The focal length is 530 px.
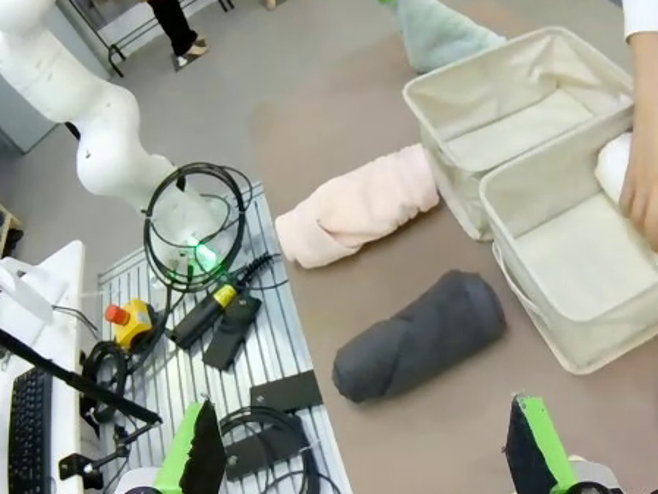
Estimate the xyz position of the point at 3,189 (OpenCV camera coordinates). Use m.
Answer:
(-2.758, -0.486, 3.911)

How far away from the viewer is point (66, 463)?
0.873m

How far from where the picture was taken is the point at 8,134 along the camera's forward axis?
13.367 feet

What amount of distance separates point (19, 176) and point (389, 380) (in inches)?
170.08

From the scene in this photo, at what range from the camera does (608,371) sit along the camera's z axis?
531mm

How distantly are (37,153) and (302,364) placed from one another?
4.076 metres

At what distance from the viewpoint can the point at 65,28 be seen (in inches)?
136.87

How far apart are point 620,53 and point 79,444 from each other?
237.2cm

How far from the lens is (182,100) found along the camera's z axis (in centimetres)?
319.7

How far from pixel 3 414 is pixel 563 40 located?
135.4cm

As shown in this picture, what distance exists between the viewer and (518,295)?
2.070 ft

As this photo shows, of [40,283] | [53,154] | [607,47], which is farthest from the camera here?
[53,154]

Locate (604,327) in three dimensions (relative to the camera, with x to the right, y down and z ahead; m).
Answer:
(0.266, 0.078, 0.465)

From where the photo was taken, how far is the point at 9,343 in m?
0.601

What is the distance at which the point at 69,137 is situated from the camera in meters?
3.853

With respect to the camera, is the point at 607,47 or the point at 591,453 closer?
the point at 591,453

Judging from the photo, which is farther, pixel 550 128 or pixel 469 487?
pixel 550 128

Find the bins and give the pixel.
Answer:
(589, 315)
